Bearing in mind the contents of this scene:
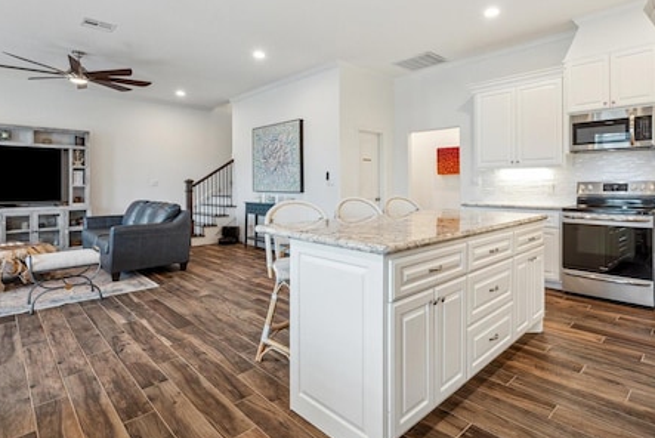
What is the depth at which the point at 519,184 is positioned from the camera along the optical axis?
469 cm

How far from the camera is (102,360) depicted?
9.18 feet

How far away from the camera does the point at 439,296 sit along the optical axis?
1.85m

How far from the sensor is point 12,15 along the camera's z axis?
3.82 m

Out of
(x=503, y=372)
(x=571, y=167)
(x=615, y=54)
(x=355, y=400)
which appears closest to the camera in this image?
(x=355, y=400)

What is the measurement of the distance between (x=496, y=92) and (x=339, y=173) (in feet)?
7.65

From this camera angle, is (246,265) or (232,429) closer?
(232,429)

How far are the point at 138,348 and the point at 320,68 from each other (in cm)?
431

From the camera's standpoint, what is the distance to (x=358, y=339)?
5.63ft

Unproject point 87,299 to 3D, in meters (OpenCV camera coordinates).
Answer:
(-2.43, 0.79, 4.14)

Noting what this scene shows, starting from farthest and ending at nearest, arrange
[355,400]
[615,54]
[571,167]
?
[571,167] → [615,54] → [355,400]

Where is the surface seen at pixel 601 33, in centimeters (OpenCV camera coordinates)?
(279, -189, 356)

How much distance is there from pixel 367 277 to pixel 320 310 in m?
0.37

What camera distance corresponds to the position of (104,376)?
256 cm

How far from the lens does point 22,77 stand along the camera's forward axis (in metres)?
6.17

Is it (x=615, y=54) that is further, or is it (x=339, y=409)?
(x=615, y=54)

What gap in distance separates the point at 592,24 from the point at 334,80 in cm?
317

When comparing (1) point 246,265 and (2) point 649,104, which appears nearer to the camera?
(2) point 649,104

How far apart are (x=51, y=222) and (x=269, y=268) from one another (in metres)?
5.86

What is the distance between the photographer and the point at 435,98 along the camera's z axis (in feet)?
18.2

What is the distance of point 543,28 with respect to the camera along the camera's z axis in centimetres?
400

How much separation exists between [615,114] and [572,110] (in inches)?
15.0

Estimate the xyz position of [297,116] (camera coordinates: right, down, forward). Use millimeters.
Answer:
(-463, -1706, 6131)
